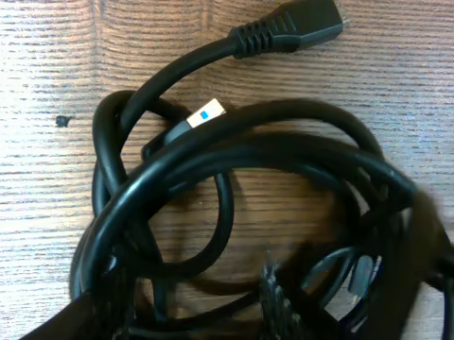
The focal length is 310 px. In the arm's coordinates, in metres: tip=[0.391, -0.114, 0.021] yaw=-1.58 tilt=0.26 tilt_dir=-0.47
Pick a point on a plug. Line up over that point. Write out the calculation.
Plug: pixel (305, 23)
Spot straight below the gripper: (194, 252)
Gap right in the picture ≈ 0.036 m
Gap up in the picture ≈ 0.079 m
Picture right, in the arm's axes = (cos(yaw), sin(yaw)) = (cos(-1.58), sin(-1.58)) = (-0.009, -1.000)
Picture up, in the arm's axes = (-sin(yaw), cos(yaw)) = (1.000, -0.009)
Move = gap right × picture right + gap up × picture up = 0.036 × (-0.009, -1.000) + 0.079 × (1.000, -0.009) = (0.079, -0.037) m
New position = tip + move = (0.391, -0.114) + (0.079, -0.037) = (0.470, -0.151) m
Distance to move = √(0.079² + (-0.037)²) = 0.087 m
Lined up to begin with (within 0.02 m)? 0.087 ≥ 0.02, so no
